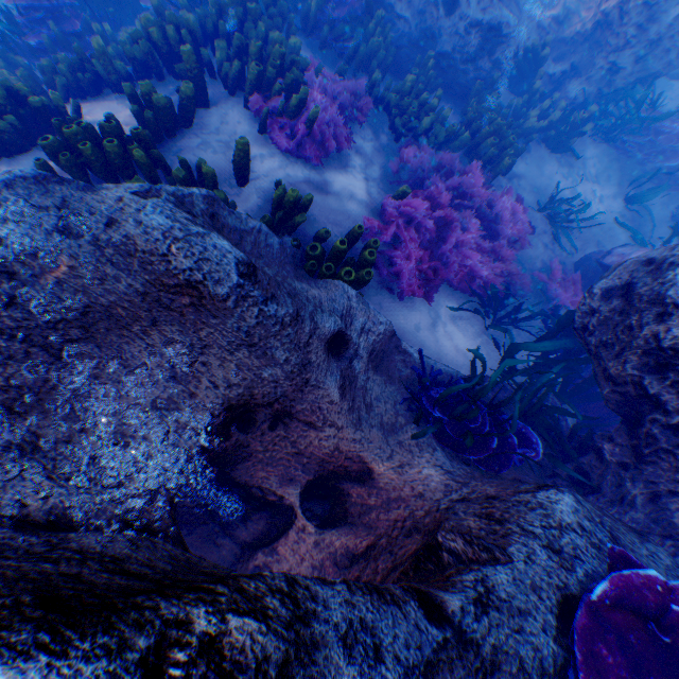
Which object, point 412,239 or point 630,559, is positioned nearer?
point 630,559

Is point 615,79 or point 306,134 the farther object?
point 615,79

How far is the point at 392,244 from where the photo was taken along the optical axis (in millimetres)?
4562

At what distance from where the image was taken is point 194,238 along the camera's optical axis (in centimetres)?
226

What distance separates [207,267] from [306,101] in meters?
3.79

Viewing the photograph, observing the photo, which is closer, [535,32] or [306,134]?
[306,134]

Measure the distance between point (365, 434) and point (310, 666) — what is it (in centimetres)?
212

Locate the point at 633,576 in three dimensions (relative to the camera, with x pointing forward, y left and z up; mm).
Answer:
(2018, -1750, -1409)

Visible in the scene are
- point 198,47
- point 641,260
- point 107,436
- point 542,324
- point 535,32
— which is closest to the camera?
point 107,436

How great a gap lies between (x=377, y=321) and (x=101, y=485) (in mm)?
2757

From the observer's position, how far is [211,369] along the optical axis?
97.7 inches

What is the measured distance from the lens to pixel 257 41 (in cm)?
508

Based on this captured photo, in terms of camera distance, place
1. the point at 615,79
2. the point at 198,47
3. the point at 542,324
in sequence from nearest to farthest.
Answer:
the point at 198,47
the point at 542,324
the point at 615,79

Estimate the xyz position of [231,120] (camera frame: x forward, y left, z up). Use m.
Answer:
(4.95, 1.57, 3.19)

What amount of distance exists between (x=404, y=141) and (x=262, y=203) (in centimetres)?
336

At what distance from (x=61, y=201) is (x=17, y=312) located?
2.52 feet

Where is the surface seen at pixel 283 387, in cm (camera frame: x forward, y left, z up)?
(282, 46, -40)

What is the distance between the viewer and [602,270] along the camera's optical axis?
20.9ft

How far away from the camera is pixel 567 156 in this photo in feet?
25.7

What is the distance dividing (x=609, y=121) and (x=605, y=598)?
35.0 ft

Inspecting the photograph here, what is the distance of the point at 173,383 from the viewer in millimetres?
2410

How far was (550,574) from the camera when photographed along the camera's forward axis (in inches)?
81.0

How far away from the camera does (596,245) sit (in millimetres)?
7605
